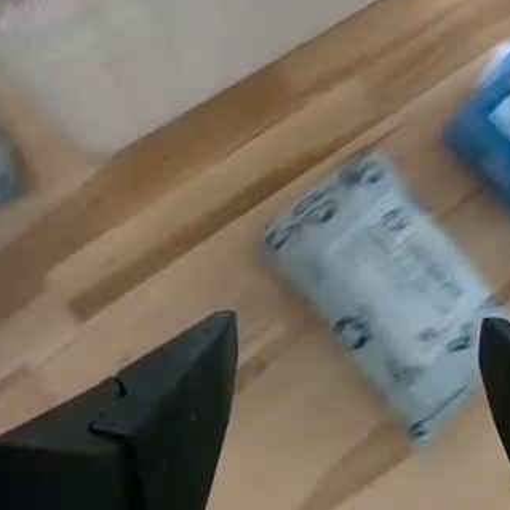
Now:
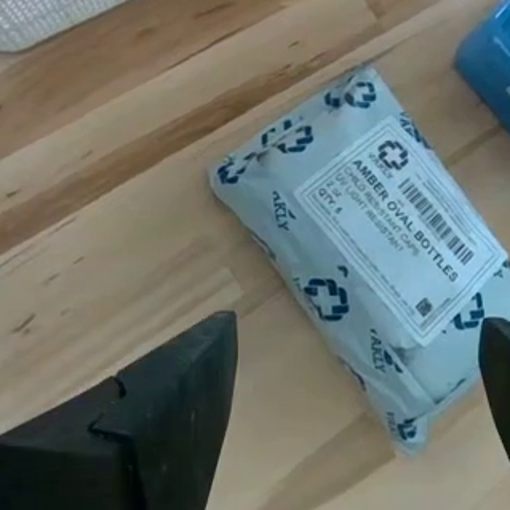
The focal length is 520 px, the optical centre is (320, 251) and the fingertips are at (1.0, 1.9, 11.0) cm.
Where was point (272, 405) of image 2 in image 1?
[312, 417]
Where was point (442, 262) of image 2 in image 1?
[437, 301]
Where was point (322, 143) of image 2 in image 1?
[342, 213]
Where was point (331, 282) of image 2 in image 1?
[354, 319]
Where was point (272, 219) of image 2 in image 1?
[307, 274]
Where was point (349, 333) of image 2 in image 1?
[369, 358]
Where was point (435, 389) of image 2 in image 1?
[438, 397]
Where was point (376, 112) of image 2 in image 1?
[382, 186]
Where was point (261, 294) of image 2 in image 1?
[299, 332]
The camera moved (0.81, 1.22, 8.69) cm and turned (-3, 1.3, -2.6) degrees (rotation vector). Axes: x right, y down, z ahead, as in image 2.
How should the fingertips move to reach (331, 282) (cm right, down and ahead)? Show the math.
Same point in image 1: (354, 319)
Lens distortion: small
With the camera's turn undone = (354, 319) rotated by (3, -1.3, 2.6) degrees = (340, 293)
Parallax in y = 293 - 282 = 11 px
Pixels from centre = 293 - 251 = 42 px
Depth = (focal length * move down - pixels from centre * move ahead) / parallax = (520 * 1.22 - 42 * 8.69) / 11 = (634.4 - 364.98) / 11 = 269.42 / 11 = 24.5 cm
Right of the camera = (x - centre x) * depth / focal length = (331 - 320) * 24.5 / 520 = 0.5 cm
Down from the camera = (y - centre y) * depth / focal length = (282 - 251) * 24.5 / 520 = 1.5 cm
From the fingertips = (right, down, depth) - fingertips = (0.5, 1.5, 24.5) - (1.0, 1.9, 11.0) = (-0.5, -0.4, 13.5) cm
Is that point where the fingertips would close? no
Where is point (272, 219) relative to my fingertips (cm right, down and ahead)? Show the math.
Same point in image 1: (307, 274)
Lens distortion: small
With the camera's turn undone = (307, 274) rotated by (3, -1.3, 2.6) degrees = (295, 246)
Parallax in y = 246 - 219 = 27 px
Pixels from centre = 246 - 251 = -5 px
Depth = (focal length * move down - pixels from centre * move ahead) / parallax = (520 * 1.22 - (-5) * 8.69) / 27 = (634.4 - (-43.45)) / 27 = 677.85 / 27 = 25.1 cm
Right of the camera = (x - centre x) * depth / focal length = (272 - 320) * 25.1 / 520 = -2.3 cm
Down from the camera = (y - centre y) * depth / focal length = (219 - 251) * 25.1 / 520 = -1.5 cm
From the fingertips = (right, down, depth) - fingertips = (-2.3, -1.5, 25.1) - (1.0, 1.9, 11.0) = (-3.3, -3.4, 14.1) cm
Is that point where the fingertips would close? no
